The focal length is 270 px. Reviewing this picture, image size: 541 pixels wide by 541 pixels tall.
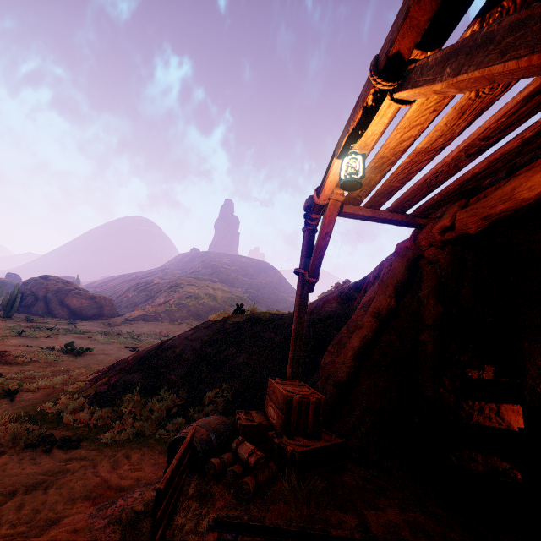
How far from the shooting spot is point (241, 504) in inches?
129

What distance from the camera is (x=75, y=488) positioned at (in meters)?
3.56

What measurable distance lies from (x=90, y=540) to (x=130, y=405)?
141 inches

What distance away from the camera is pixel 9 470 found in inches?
151

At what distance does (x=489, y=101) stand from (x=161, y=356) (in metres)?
8.05

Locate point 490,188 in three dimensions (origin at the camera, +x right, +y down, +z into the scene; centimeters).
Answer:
(329, -122, 404)

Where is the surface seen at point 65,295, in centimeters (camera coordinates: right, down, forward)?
(-2439, 297, 3219)

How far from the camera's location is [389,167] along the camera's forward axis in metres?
3.88

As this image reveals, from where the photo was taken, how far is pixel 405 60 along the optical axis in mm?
2059

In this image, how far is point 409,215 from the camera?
517 cm

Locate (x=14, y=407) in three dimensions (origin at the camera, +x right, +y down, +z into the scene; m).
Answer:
(-5.62, 3.02, 5.95)

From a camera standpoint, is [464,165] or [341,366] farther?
[341,366]

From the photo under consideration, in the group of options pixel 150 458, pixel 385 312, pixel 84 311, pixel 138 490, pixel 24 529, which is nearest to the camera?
pixel 24 529

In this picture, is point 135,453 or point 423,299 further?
point 423,299

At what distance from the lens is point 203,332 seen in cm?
823

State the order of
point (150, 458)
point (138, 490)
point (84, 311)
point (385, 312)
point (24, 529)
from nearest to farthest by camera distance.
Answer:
point (24, 529)
point (138, 490)
point (150, 458)
point (385, 312)
point (84, 311)

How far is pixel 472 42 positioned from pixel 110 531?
4.85 metres

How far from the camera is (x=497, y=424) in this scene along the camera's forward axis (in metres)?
5.54

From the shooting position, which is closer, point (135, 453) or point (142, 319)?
point (135, 453)

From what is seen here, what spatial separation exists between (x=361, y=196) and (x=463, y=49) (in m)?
3.37

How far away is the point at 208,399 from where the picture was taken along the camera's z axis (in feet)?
19.9

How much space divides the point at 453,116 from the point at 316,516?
4.66 metres

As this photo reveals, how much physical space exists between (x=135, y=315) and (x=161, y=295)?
15.7m
